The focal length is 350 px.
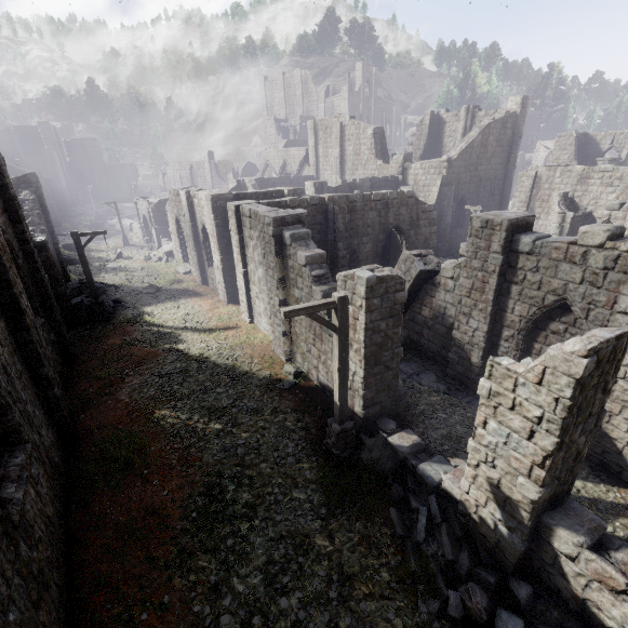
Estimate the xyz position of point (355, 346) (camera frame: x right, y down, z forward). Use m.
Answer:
(1.11, 0.88, 9.26)

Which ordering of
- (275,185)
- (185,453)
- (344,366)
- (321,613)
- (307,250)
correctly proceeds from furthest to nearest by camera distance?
(275,185) → (307,250) → (185,453) → (344,366) → (321,613)

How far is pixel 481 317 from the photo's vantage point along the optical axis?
11419mm

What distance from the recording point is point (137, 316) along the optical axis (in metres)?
19.5

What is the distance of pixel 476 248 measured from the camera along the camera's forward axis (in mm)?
11059

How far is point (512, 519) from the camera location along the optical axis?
5.84 meters

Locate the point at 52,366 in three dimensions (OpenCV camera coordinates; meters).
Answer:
(-7.62, 1.56, 10.10)

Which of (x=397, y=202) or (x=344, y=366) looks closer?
(x=344, y=366)

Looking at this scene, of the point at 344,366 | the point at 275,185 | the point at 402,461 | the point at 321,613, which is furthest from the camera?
the point at 275,185

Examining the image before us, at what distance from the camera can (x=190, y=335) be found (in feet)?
56.4

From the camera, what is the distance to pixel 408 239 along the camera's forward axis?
22.0 m

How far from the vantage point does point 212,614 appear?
6.05 m

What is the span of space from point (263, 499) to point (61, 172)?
224 feet

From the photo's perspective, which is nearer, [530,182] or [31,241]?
[31,241]

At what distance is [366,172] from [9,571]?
38.4 metres

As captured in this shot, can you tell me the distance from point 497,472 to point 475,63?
263ft

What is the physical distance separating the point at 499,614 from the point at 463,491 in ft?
6.26

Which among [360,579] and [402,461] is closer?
[360,579]

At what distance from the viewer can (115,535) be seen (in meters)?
7.40

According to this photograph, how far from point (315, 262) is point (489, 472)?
25.4 feet

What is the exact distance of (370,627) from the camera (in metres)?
5.83

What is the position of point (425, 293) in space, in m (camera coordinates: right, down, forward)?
(4.47, -0.81, 13.89)

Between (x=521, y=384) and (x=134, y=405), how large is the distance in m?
11.6
